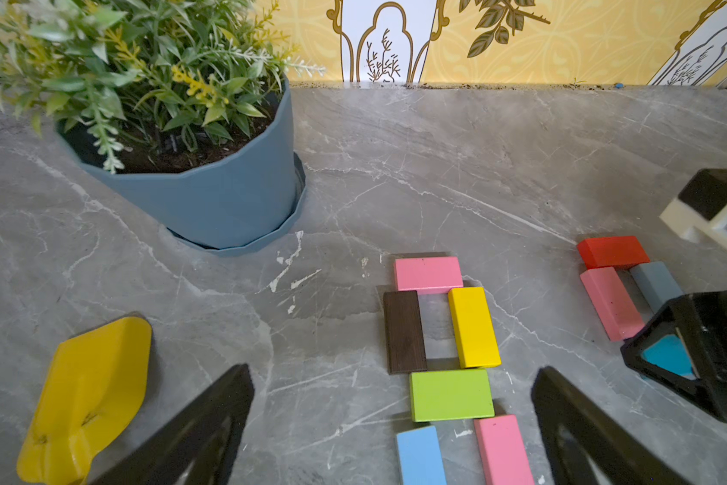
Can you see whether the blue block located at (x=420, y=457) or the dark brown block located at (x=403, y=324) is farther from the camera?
The dark brown block.
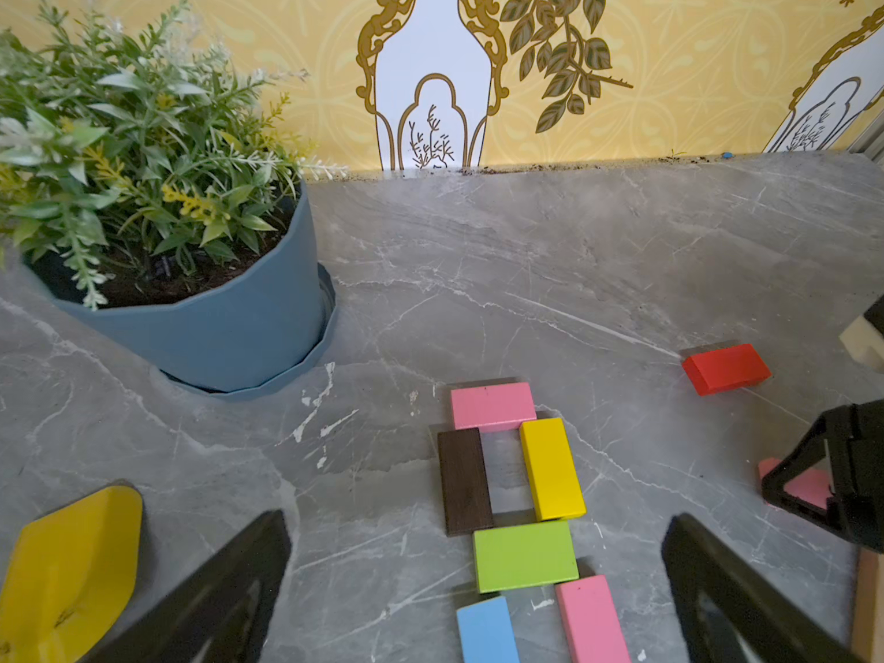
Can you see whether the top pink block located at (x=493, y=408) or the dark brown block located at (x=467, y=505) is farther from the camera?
The top pink block.
